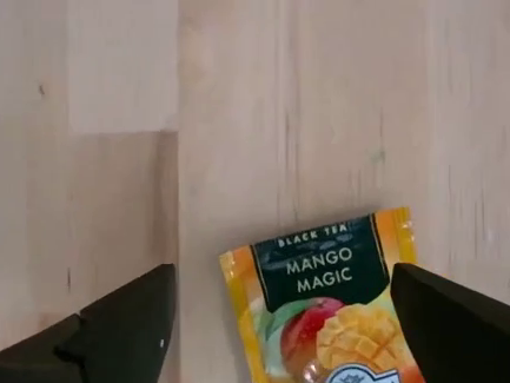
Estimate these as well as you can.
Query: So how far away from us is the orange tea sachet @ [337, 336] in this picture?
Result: 132 mm
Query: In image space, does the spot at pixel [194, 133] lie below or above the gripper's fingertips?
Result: above
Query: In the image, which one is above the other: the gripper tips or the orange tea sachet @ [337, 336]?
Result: the gripper tips
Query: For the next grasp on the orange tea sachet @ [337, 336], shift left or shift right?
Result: right
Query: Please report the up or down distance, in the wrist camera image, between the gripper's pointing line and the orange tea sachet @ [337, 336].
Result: 31 mm down
